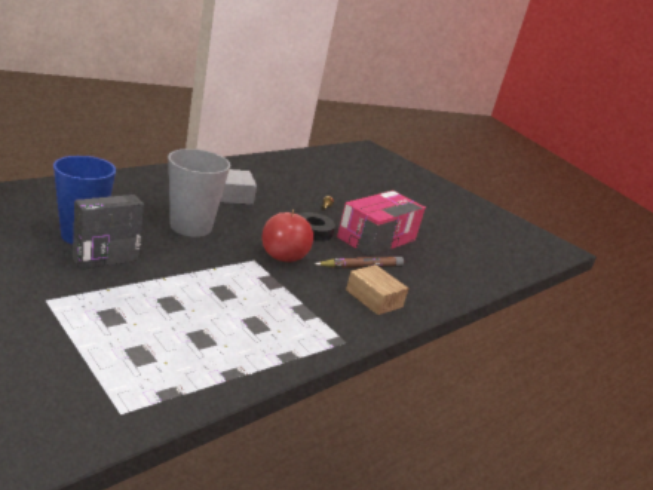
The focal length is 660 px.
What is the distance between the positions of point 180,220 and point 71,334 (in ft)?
0.942

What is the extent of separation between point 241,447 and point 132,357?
931 millimetres

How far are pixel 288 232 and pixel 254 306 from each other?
0.435ft

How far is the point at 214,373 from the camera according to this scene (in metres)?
0.721

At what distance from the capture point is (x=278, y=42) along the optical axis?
2.203 m

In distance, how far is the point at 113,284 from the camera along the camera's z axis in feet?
2.722

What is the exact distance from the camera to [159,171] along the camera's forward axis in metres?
1.168

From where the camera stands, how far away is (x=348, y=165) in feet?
4.589

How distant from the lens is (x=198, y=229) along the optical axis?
3.210 ft

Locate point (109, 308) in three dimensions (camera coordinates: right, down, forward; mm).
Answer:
(-260, 75, 783)

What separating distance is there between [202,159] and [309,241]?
0.691 ft

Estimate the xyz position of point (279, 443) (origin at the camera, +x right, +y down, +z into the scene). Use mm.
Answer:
(-115, 484, 1613)

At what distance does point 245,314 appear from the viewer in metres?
0.834

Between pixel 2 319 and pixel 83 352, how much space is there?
10.5 centimetres

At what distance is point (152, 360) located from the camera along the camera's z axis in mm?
718

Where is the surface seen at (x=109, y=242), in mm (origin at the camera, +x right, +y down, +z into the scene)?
(-281, -3, 849)

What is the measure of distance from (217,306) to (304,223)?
19.4 cm

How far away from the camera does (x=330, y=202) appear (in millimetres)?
1179
